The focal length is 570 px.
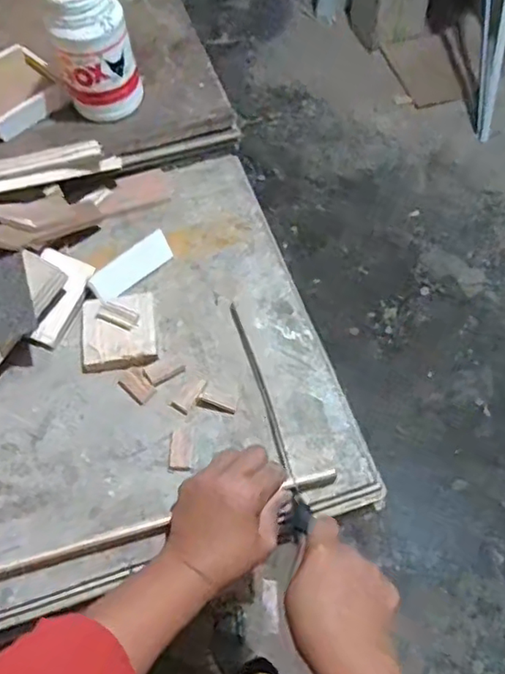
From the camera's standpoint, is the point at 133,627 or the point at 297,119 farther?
the point at 297,119

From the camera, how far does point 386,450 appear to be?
4.695ft

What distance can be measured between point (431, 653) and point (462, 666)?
6.5 centimetres

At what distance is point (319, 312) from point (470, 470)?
22.60 inches

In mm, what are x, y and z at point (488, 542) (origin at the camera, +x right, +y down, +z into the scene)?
(529, 462, 1249)

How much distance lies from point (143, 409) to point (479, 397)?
1142 mm

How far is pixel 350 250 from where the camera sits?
1679 mm

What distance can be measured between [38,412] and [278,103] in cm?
173.6

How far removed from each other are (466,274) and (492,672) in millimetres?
1016

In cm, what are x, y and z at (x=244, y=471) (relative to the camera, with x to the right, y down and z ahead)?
(-0.7, 10.7, 44.6)

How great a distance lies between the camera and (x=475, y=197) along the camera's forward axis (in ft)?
5.961

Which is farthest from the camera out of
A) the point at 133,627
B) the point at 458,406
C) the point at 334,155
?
the point at 334,155

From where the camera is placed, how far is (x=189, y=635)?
1155 mm

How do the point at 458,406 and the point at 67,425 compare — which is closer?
the point at 67,425

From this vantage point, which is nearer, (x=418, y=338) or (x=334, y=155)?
(x=418, y=338)

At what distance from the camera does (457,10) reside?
218.0 centimetres

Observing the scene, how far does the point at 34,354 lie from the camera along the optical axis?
575mm

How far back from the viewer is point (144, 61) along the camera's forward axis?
0.721m

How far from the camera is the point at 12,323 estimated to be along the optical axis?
54.8 centimetres

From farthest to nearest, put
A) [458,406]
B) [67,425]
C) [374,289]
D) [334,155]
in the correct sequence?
[334,155], [374,289], [458,406], [67,425]

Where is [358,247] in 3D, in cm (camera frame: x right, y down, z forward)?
(31.2, -25.9, 168.9)

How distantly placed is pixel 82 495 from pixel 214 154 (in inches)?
16.92

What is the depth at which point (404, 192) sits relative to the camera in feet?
5.983
